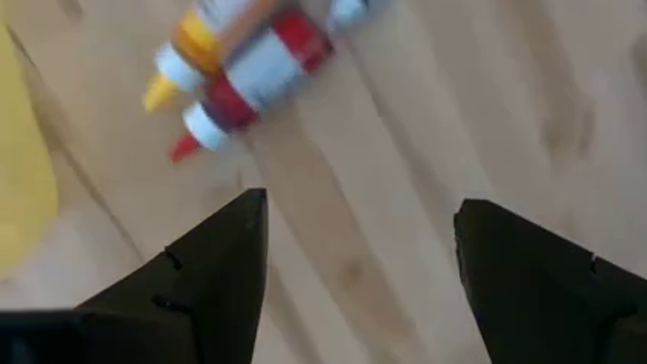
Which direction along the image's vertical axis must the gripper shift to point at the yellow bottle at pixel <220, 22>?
I'd say up.
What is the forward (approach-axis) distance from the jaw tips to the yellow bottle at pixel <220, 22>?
It's 6.9 in.
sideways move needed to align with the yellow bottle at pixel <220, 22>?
Should be 2.6 in to the left.
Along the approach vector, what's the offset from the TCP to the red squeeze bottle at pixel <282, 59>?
Roughly 7.0 in.
